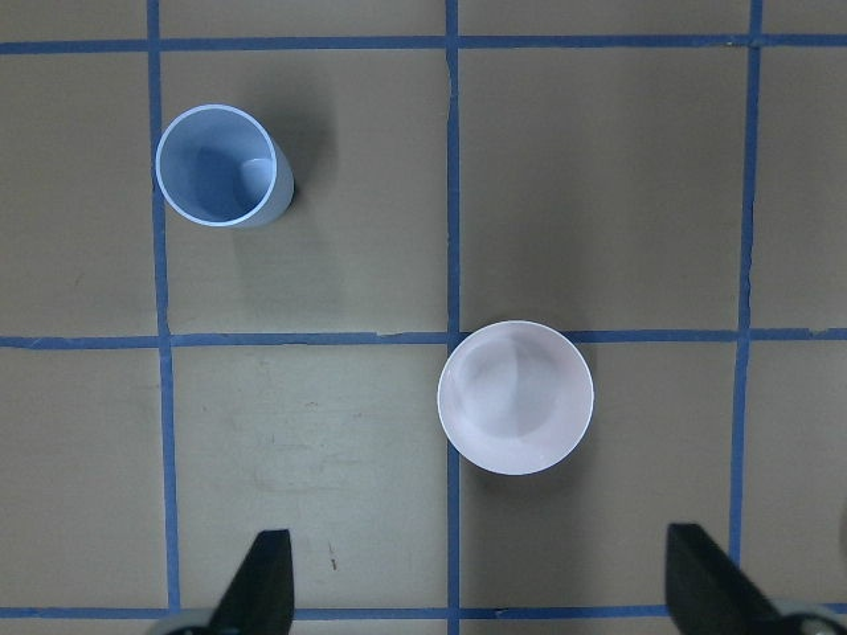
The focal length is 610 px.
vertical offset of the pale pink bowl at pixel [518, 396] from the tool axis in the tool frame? 4.5 centimeters down.
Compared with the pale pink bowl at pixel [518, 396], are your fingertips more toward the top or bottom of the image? Bottom.
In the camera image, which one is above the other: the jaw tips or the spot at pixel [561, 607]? The jaw tips.
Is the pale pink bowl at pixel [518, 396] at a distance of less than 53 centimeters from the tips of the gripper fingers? Yes.
